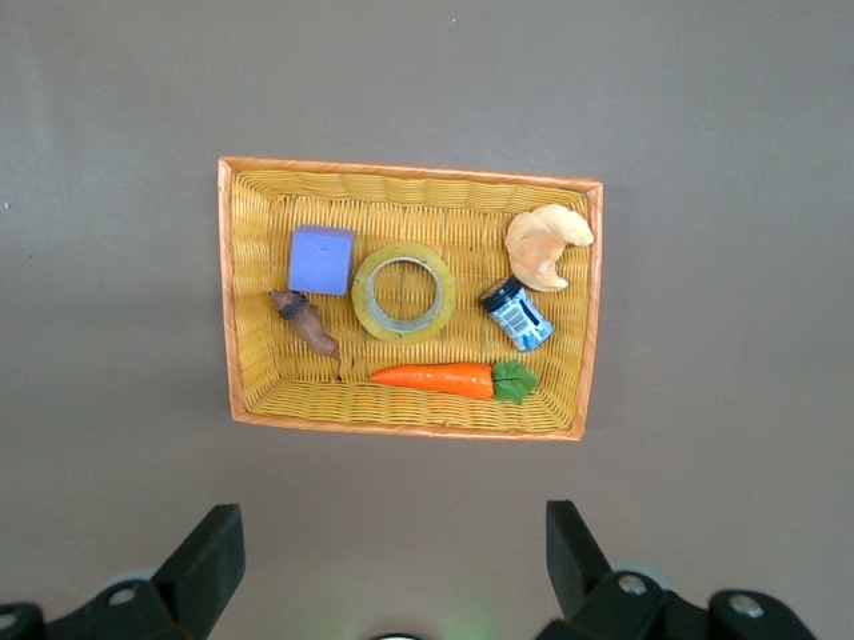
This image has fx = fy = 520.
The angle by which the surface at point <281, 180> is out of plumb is 24°.
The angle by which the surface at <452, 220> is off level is 4°.
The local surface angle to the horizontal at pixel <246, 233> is 67°.
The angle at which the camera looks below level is 80°.
